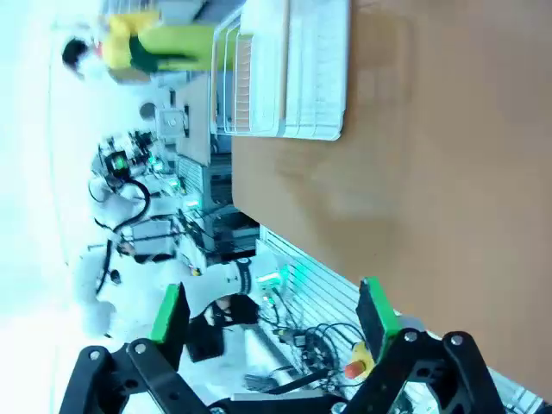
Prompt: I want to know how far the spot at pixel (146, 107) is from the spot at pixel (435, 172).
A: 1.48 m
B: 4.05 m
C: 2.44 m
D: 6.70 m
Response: B

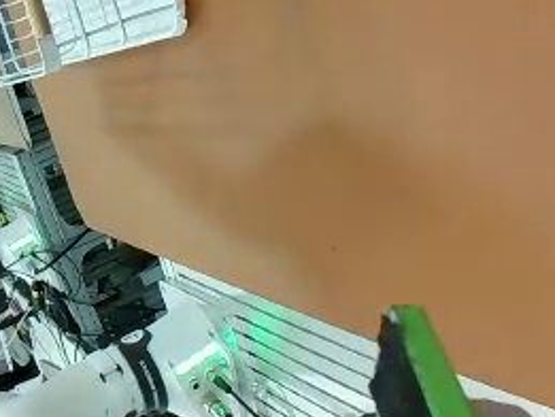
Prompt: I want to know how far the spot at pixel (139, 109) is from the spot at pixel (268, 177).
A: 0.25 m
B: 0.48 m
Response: A

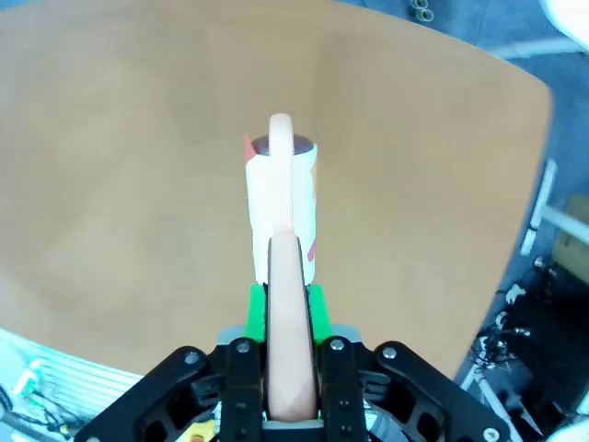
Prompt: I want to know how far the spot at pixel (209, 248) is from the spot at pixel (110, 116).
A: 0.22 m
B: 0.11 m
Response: A

